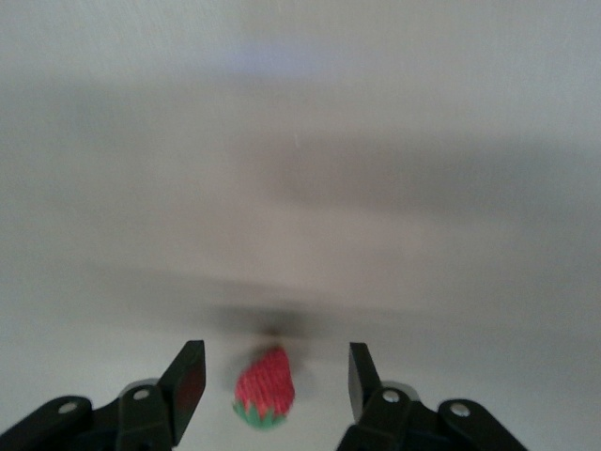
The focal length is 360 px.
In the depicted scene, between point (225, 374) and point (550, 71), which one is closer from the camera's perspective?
point (550, 71)

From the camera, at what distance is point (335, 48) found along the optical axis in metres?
0.141

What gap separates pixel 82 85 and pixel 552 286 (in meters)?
0.231

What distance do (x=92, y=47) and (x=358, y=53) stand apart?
107mm

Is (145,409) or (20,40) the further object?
(20,40)

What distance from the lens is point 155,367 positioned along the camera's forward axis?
205 millimetres

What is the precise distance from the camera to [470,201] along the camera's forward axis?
160 mm

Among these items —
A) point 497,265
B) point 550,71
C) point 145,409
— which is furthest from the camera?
point 497,265

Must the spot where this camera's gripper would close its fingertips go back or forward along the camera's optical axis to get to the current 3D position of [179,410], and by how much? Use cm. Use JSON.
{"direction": "back", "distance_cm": 4.1}

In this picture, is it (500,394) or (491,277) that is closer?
(491,277)

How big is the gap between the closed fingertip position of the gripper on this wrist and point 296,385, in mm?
51

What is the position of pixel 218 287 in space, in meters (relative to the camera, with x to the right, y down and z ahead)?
(-0.043, 0.031, 0.183)

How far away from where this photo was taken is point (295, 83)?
146 mm

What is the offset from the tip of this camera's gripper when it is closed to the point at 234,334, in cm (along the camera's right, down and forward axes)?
(-2.6, -0.2, 3.0)

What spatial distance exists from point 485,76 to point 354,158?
0.060 m

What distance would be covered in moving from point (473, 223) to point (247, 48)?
4.82 inches

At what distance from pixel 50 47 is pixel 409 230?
0.558 feet

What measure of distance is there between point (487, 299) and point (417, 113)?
9.8 cm

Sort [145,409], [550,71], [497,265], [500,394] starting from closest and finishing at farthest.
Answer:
[145,409] < [550,71] < [497,265] < [500,394]

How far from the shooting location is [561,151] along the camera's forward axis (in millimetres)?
150

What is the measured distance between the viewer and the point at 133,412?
0.335 feet

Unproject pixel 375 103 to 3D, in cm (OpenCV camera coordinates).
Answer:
(2.9, -5.0, 14.7)

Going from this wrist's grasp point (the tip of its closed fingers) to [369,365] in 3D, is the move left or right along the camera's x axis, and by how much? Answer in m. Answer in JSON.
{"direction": "right", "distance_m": 0.035}

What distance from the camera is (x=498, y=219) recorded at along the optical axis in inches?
6.39

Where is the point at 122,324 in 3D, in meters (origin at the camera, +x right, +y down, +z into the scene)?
(-0.097, 0.053, 0.195)

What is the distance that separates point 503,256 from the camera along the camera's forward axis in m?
0.169

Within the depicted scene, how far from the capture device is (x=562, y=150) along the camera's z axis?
0.150 m
